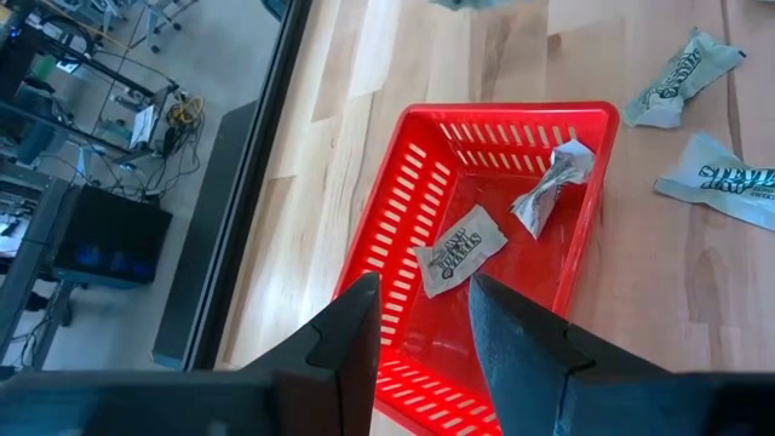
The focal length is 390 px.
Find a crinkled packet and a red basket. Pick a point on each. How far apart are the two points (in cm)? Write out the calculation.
Crinkled packet: at (711, 179), depth ≈ 16.7 cm
Red basket: at (469, 151), depth ≈ 23.1 cm
Difference across the image ≈ 9.5 cm
Depth difference = 23.1 − 16.7 = 6.4 cm
Straight-line distance = √(difference across the image² + depth difference²) = √(9.5² + 6.4²) = 11.5 cm
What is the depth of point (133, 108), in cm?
298.2
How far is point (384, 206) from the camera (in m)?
0.222
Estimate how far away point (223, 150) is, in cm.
228.1
